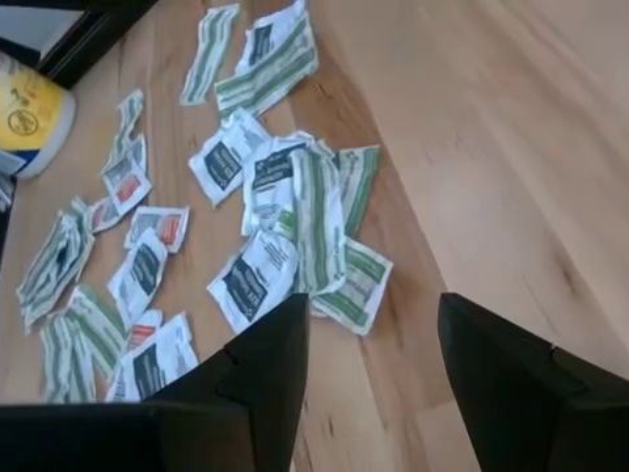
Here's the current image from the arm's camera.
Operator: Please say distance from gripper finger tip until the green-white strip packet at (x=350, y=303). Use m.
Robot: 0.070
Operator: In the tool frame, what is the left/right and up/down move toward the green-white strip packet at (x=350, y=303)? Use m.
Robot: left by 0.005 and down by 0.034
